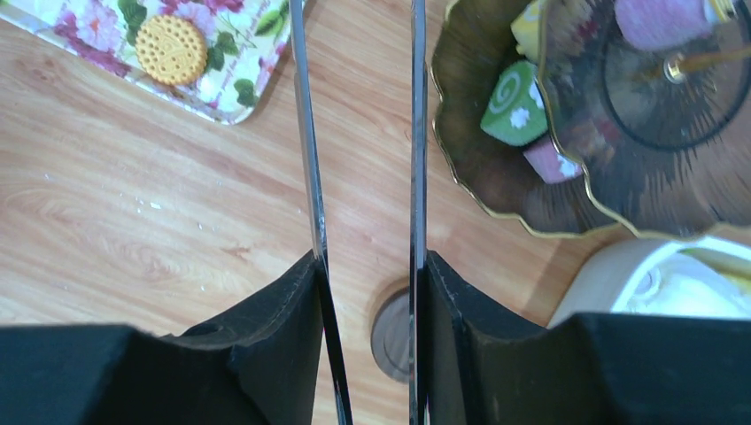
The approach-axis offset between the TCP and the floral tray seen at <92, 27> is 19.7 cm.
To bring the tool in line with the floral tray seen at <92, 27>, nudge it left.
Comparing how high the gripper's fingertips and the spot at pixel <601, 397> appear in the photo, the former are higher.
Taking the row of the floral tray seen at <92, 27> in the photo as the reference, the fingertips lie below it.
